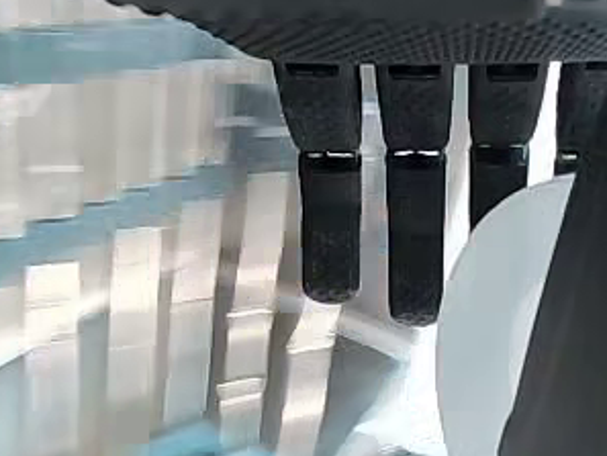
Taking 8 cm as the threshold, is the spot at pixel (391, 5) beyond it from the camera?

No

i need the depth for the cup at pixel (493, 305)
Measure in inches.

Around 5.5 in

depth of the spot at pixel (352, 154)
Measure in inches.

Around 5.9 in

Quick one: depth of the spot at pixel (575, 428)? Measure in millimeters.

Around 58 mm

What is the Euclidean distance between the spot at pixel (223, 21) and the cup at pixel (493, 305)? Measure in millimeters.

Around 98 mm

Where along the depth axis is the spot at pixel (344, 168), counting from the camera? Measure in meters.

Around 0.151 m

